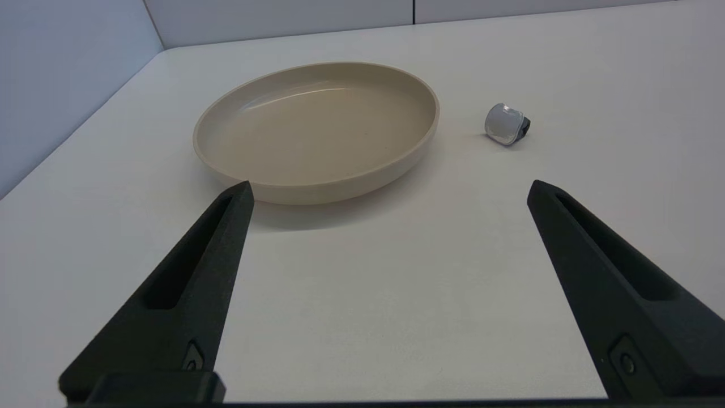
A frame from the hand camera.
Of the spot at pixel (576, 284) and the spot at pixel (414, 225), the spot at pixel (576, 284) is higher.
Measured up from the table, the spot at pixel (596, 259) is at 111 mm.
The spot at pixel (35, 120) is 32 mm above the table.
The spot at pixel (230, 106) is 25 mm above the table.
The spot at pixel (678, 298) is 113 mm above the table.
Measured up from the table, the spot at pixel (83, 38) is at 70 mm.
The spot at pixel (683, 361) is 116 mm above the table.
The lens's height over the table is 181 mm.
